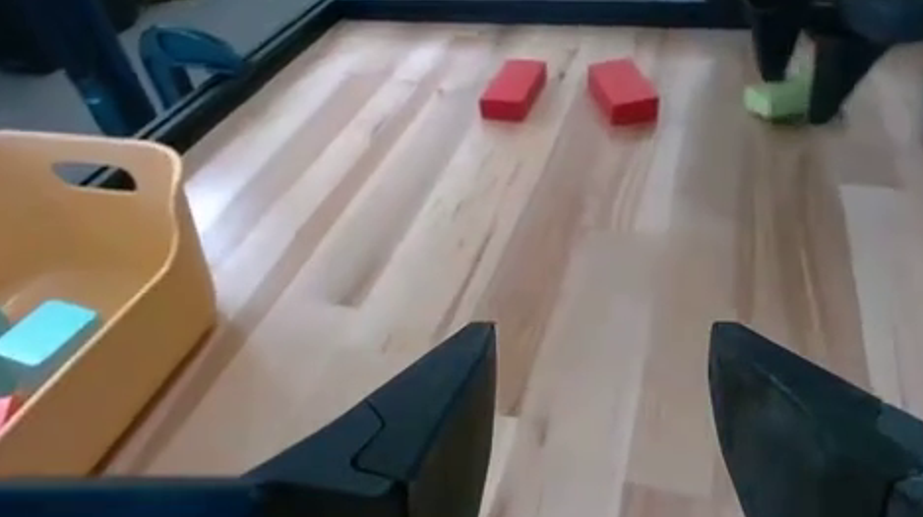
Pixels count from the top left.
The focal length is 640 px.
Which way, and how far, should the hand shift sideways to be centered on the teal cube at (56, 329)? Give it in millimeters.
Left by 211 millimeters
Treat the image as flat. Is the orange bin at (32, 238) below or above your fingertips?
Above
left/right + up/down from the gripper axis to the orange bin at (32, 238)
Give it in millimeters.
Left by 267 millimeters; down by 49 millimeters
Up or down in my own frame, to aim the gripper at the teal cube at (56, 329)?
Down
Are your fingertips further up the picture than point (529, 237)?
No
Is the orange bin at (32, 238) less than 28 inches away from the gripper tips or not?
Yes
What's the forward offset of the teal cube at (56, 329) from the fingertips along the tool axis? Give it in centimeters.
13.1 centimeters
